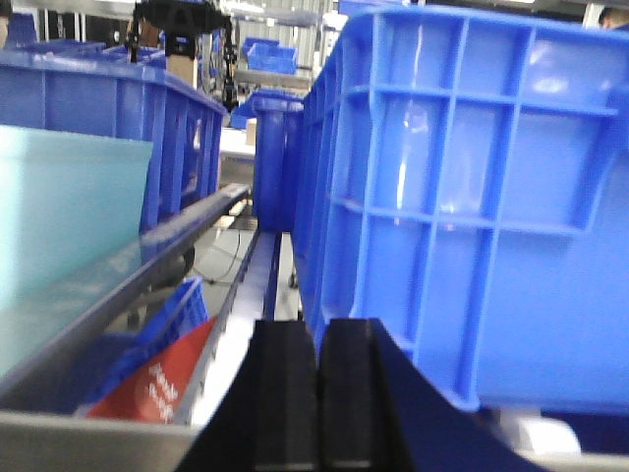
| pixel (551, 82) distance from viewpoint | 20.1 centimetres |
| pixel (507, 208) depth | 21.3 centimetres |
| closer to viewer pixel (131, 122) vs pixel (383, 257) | pixel (383, 257) |
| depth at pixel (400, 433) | 7.1 centimetres |
